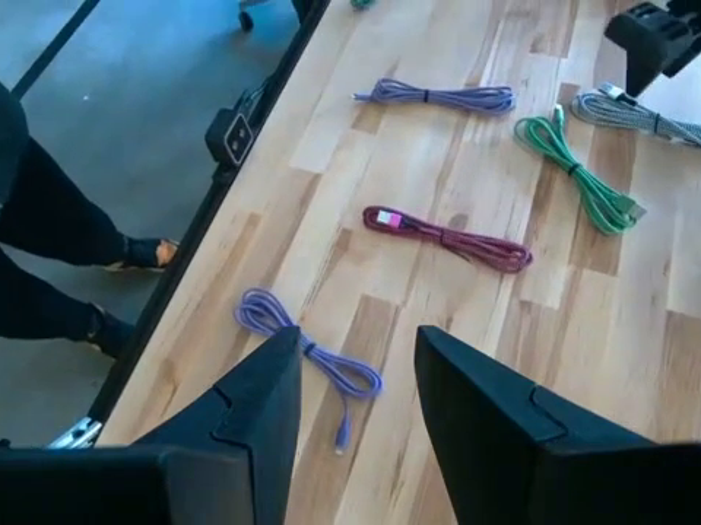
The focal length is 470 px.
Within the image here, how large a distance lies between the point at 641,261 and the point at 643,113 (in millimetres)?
175

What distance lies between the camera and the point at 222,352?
1.480 ft

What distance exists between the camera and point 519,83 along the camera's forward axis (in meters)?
0.568

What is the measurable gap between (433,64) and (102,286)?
1.210m

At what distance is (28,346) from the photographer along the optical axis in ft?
4.376

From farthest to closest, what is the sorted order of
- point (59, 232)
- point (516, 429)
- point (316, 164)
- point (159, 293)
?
point (59, 232)
point (316, 164)
point (159, 293)
point (516, 429)

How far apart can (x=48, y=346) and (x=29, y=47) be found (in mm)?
1345

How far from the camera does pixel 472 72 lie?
580mm

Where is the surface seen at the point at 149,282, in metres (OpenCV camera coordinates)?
(-0.606, 0.059, 1.389)

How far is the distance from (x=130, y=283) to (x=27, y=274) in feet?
1.585

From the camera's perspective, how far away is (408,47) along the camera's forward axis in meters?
0.604

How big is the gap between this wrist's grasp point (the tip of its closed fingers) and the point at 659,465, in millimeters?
72

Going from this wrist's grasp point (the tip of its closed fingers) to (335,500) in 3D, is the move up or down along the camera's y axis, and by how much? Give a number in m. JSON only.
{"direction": "down", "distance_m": 0.180}

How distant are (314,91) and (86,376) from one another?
3.704 feet

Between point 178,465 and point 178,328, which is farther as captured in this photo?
point 178,328

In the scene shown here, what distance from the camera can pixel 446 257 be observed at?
47.9cm

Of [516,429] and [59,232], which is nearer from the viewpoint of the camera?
[516,429]

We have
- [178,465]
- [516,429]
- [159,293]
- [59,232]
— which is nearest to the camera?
[178,465]

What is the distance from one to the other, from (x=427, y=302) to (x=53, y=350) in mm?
1299

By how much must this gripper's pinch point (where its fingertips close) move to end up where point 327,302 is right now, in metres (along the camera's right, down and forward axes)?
(-0.026, 0.021, 0.356)

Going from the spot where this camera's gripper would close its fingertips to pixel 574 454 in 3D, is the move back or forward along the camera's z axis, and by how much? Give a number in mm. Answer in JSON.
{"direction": "back", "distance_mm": 56}

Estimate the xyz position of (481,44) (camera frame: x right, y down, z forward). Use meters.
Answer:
(0.162, -0.272, 0.598)

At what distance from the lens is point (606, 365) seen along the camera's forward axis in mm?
427

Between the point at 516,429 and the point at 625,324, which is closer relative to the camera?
the point at 516,429

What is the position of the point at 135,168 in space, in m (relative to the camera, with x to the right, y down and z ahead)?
(-0.739, -0.323, 1.573)

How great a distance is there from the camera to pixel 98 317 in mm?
1180

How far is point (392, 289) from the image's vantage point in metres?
0.468
